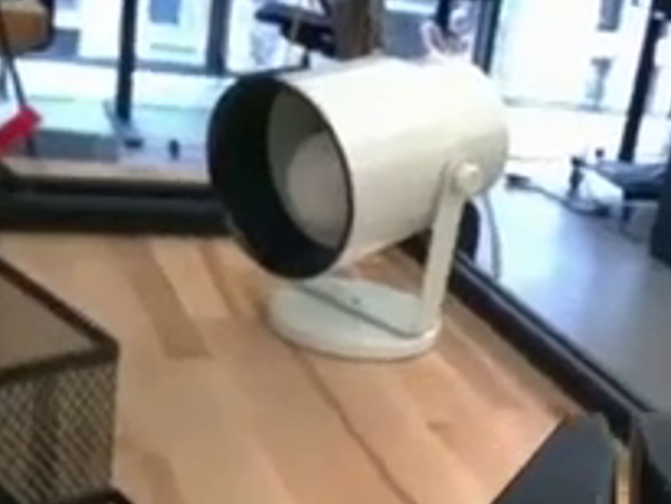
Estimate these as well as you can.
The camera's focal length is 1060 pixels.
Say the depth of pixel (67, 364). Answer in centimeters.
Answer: 33.5 cm
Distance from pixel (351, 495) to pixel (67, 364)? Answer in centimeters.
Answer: 17.6 cm
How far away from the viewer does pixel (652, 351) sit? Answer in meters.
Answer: 2.979 m
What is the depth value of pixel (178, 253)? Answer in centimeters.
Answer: 74.6 cm
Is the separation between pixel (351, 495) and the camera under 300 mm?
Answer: no
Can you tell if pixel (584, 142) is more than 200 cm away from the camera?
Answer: yes
